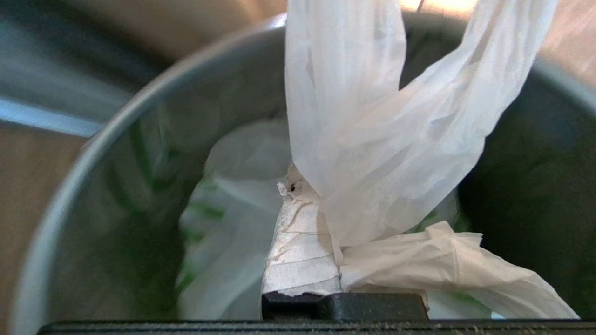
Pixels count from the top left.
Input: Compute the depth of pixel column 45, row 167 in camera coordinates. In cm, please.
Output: Somewhere near 42 cm.
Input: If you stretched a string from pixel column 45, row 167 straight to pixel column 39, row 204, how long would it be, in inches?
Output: My estimate is 2 in.
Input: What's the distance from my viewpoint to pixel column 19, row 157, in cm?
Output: Pixel column 19, row 157 sits about 42 cm away.
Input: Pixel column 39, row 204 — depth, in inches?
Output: That's 17 in.
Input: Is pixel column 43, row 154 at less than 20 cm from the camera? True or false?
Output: false
